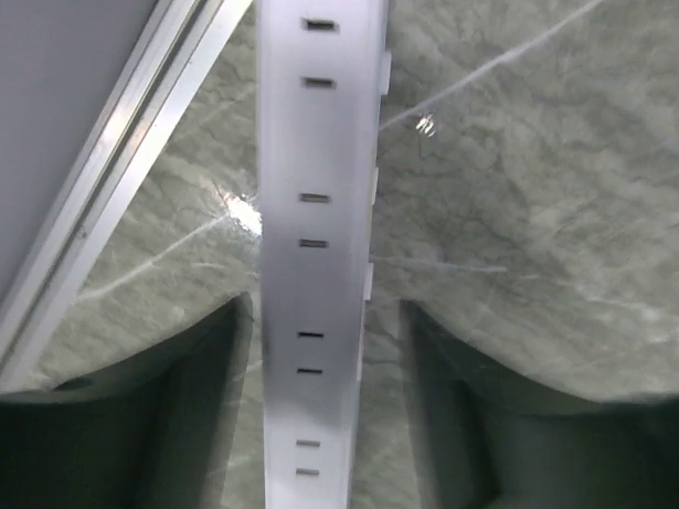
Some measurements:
Between the long white power strip @ (316, 265) and pixel (579, 245), the distance is 132 mm.
Of the long white power strip @ (316, 265) and pixel (458, 73), the one with the larger depth is pixel (458, 73).
Measured from the camera, pixel (285, 464) is 151 mm away.
From the viewpoint of this photo, pixel (579, 245) is 191 mm away.
Of pixel (391, 459) and pixel (248, 44), the one farther from the camera is pixel (391, 459).
Pixel (538, 368) appears at a camera distance of 214 mm.
